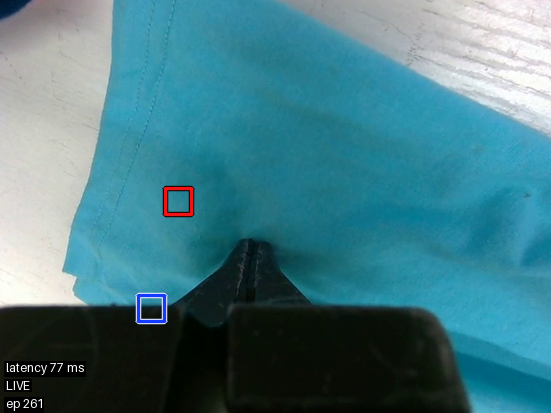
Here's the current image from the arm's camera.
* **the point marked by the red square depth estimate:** 0.149 m
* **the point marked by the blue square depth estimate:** 0.035 m
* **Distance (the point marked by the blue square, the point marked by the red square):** 0.119 m
